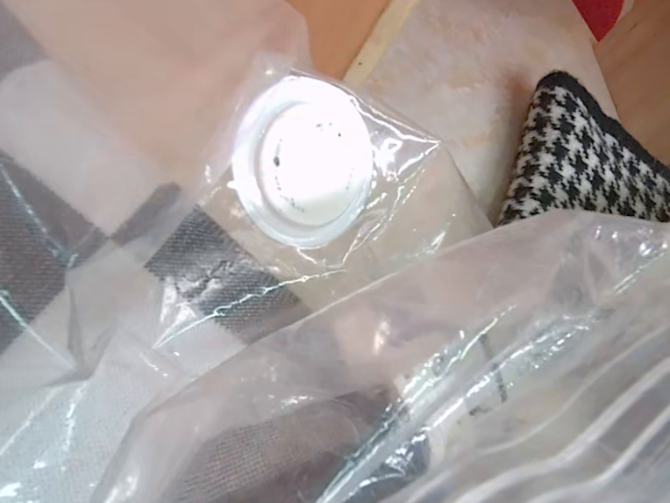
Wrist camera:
The surface at column 476, row 81 farther than the surface at column 372, row 38 by?
a) 40cm
b) 22cm
b)
Checking: how far is the surface at column 666, row 2 from my camera right now?
a) 116cm
b) 27cm
c) 13cm
d) 56cm
d)
Would you say the surface at column 349, row 26 or the surface at column 530, row 63 is farther from the camera?
a) the surface at column 349, row 26
b) the surface at column 530, row 63
b)
farther from camera: the surface at column 460, row 9 than the surface at column 465, row 140?
a) Yes
b) No
a)
Distance of the surface at column 476, row 81 relative to the surface at column 372, row 38?
a) 24cm
b) 16cm
a)
What is the Euclidean distance between the surface at column 460, row 9 and the surface at column 349, row 26?
a) 28cm
b) 59cm
a)
Please determine how far apart the surface at column 666, row 2 and the surface at column 530, row 63 are.
a) 3cm
b) 7cm
c) 14cm
c)
